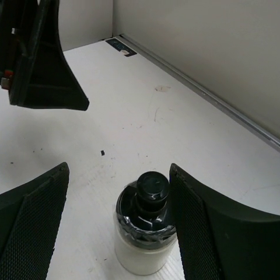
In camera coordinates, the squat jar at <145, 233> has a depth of 17.9 centimetres.
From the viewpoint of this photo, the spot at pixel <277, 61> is 39.4 centimetres away.
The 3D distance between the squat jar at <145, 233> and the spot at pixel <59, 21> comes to 62.1 centimetres.
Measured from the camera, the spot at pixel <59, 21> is 60.7 centimetres away.
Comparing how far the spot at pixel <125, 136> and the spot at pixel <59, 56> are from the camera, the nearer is the spot at pixel <59, 56>.
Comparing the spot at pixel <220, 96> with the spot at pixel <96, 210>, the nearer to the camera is the spot at pixel <96, 210>.
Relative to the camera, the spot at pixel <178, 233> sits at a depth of 12.1 centimetres.
